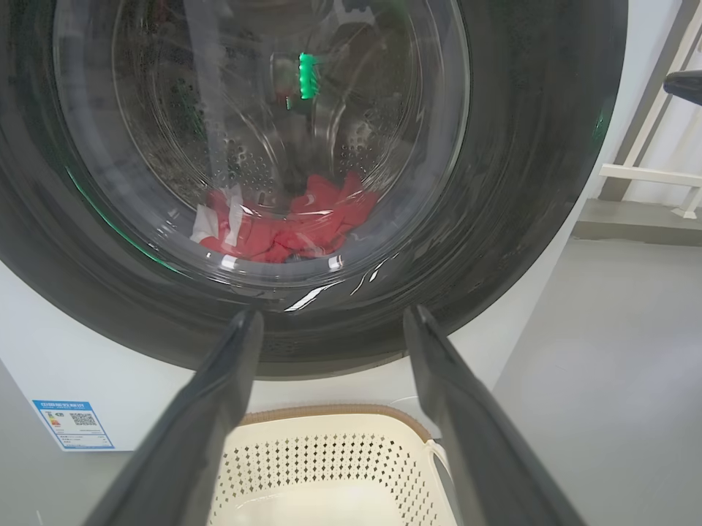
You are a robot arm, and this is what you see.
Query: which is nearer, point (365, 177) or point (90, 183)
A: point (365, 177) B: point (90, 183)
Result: B
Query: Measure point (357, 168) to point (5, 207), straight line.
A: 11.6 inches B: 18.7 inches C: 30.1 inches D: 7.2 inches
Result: A
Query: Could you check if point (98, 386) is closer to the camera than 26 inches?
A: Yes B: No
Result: A
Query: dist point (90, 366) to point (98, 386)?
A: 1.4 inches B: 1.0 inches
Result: A
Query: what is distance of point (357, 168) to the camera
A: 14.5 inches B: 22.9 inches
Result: A
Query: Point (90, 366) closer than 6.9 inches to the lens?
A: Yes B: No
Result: B
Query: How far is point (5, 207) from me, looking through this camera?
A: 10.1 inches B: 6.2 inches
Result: A
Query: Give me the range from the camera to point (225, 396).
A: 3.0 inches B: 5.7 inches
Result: A
